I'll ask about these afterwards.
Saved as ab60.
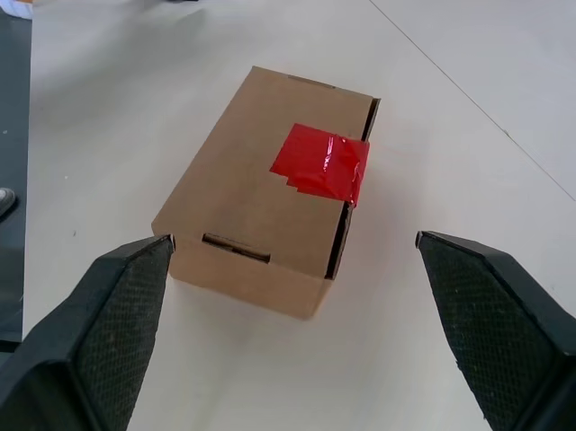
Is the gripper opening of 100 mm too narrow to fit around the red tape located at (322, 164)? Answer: No
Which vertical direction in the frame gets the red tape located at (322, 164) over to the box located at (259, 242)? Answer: down
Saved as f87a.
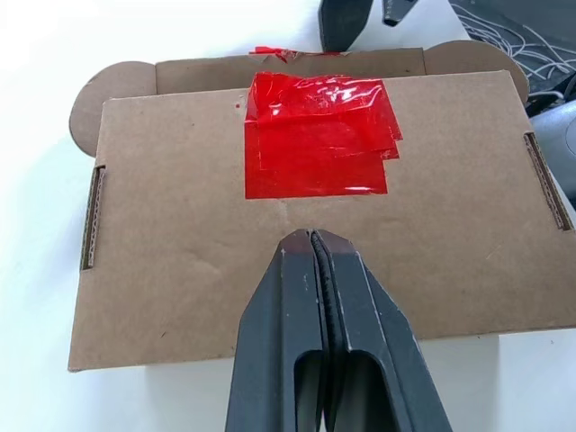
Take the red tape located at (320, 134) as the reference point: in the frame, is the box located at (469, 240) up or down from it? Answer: down
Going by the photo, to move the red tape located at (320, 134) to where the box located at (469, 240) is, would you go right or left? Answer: right
